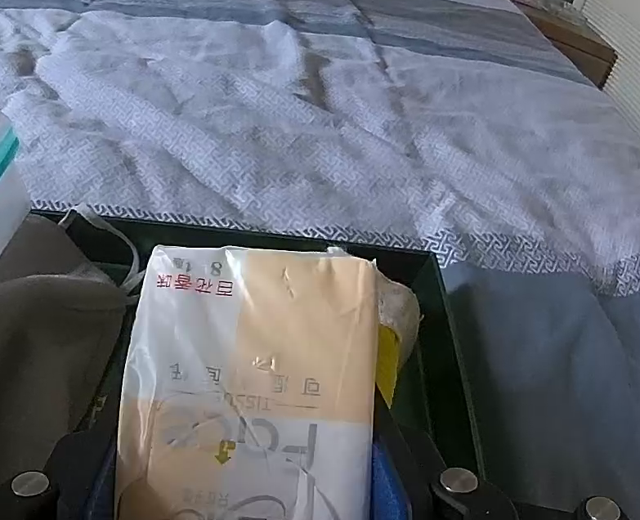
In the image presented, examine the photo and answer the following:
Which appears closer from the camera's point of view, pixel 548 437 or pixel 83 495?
pixel 83 495

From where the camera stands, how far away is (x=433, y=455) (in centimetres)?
9.1

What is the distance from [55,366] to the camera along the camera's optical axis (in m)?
0.159

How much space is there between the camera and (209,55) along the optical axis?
40.8cm

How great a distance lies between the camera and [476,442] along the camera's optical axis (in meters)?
0.185

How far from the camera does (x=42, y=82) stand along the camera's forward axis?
33.7 centimetres

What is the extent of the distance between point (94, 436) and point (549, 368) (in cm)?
23.2

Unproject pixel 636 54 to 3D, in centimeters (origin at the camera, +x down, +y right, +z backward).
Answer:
(-60.0, 97.7, -122.2)

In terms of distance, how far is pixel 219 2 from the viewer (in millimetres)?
517

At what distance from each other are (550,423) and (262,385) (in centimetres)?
19.0

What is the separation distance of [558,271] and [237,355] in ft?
0.880

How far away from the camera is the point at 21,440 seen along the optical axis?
132mm

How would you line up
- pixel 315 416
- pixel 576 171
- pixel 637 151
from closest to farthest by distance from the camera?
1. pixel 315 416
2. pixel 576 171
3. pixel 637 151

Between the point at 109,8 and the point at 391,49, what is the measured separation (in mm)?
304

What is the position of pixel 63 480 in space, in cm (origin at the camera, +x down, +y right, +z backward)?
(3.8, -4.2, -7.3)

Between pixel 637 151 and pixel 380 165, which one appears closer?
pixel 380 165

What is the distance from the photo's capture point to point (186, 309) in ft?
0.339

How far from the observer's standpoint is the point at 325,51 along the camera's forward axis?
18.14 inches

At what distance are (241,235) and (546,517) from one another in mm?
186

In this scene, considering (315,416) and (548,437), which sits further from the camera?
(548,437)

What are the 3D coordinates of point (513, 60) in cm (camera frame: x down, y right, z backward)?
(-24.9, 25.4, -58.1)

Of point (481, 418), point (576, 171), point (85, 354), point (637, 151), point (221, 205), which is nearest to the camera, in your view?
point (85, 354)

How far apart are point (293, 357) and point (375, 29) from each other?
20.76 inches
